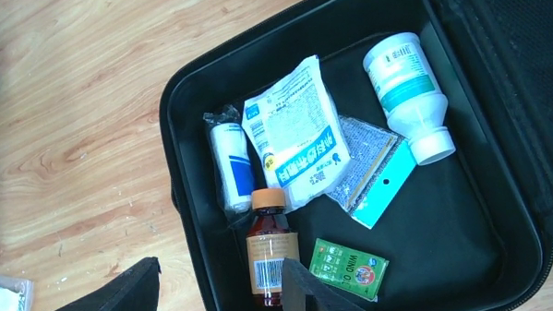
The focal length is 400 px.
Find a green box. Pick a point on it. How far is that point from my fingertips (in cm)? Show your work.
Where the fingertips would meet: pixel (218, 267), depth ≈ 14.9 cm
Green box: pixel (348, 268), depth ≈ 32.2 cm
Forward = object depth − fingertip depth = 32.2 − 14.9 = 17.3 cm
Right of the fingertips ≈ 9.8 cm
Down from the fingertips ≈ 2.4 cm
Total distance = √(forward² + right² + down²) = √(17.3² + 9.8² + 2.4²) = 20.0 cm
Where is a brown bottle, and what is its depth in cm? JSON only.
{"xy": [270, 249], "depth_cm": 32.5}
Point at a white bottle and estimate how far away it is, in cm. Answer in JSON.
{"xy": [410, 92], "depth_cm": 29.8}
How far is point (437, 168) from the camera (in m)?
0.325
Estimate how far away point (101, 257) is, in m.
0.459
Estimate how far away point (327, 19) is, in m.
0.318
